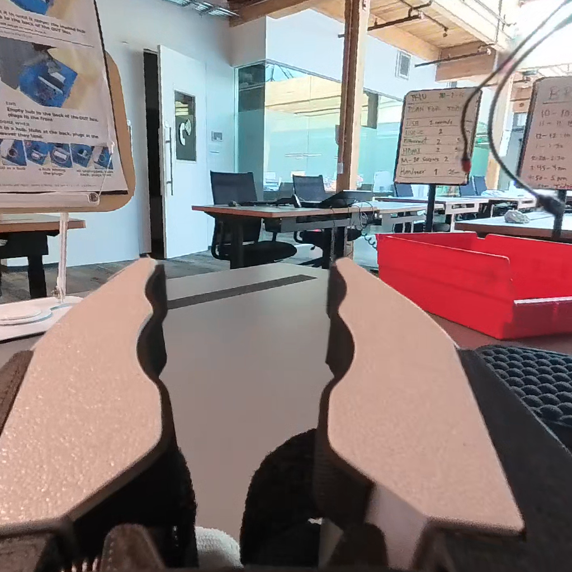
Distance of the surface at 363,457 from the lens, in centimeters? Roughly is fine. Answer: 7 cm
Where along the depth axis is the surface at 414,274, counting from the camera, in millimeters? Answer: 698 mm
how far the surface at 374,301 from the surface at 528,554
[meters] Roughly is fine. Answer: 0.06 m
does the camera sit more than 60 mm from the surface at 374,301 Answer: yes
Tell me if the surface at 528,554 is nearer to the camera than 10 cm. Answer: yes
